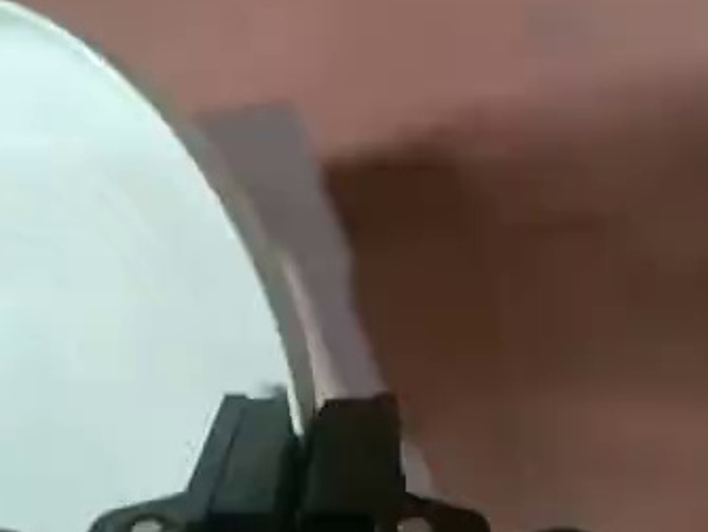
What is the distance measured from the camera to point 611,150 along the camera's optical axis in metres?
0.51

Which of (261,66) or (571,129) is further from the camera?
(261,66)

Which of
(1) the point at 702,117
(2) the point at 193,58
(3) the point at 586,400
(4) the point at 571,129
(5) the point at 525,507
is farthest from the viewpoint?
(2) the point at 193,58

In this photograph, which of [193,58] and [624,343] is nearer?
[624,343]

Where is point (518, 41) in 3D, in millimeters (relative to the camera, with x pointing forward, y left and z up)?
(527, -109, 149)

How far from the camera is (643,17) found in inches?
18.77

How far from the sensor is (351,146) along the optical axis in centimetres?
62.9

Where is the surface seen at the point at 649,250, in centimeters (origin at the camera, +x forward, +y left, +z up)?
(51.6, -18.7, 1.0)

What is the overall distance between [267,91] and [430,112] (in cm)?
15.5

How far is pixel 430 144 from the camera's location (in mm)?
589

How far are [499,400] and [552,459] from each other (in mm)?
55

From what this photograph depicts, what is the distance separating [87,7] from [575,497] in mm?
608

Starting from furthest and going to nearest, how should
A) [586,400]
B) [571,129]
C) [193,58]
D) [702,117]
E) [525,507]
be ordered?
[193,58] → [525,507] → [586,400] → [571,129] → [702,117]

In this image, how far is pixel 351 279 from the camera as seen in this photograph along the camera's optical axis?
26.13 inches

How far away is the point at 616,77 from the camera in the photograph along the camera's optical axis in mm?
497

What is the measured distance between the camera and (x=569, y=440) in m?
0.59

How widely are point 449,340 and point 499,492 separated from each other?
12.2 cm

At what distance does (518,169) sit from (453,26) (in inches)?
4.29

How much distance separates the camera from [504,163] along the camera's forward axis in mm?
559

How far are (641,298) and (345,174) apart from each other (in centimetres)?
24.0

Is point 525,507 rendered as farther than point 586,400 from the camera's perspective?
Yes

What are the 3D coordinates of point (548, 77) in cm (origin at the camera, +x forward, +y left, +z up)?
(52.3, -12.7, 12.4)

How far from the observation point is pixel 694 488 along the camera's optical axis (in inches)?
21.46
